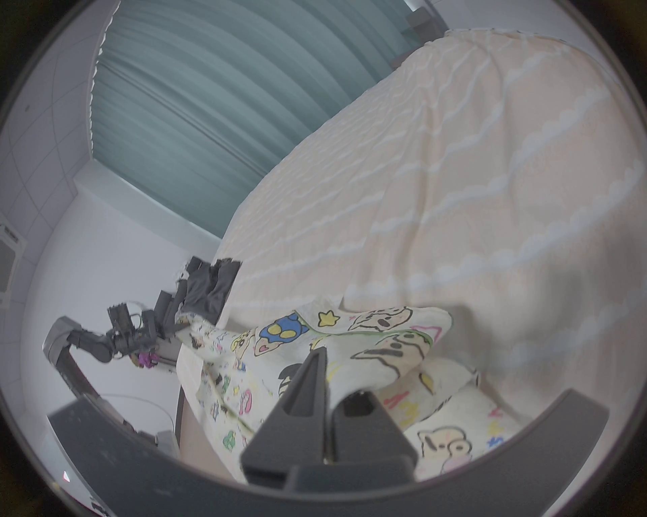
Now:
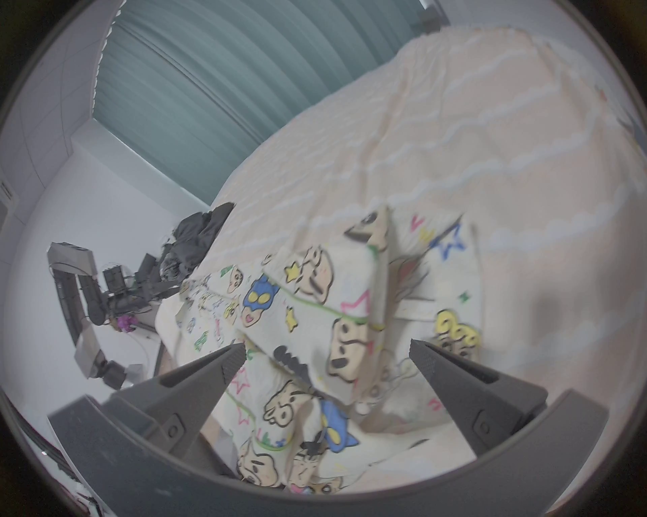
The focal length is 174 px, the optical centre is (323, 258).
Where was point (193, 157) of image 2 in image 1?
[198, 193]
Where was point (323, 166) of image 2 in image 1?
[341, 251]
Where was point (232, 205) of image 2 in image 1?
[238, 263]
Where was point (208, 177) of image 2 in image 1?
[216, 212]
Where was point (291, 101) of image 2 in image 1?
[290, 130]
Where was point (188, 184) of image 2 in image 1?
[196, 219]
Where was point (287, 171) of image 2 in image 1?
[294, 237]
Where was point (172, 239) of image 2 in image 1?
[186, 276]
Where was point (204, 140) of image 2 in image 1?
[206, 176]
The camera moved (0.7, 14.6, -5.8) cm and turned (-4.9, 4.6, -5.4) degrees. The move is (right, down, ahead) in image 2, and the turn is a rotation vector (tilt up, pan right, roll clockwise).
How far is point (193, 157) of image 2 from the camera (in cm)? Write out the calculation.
Match in image 1: (198, 193)
Lens distortion: too large to triangulate
Depth by eye ≈ 162.1 cm
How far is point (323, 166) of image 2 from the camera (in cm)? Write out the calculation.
Match in image 1: (341, 251)
Lens distortion: too large to triangulate
Depth by eye ≈ 30.9 cm
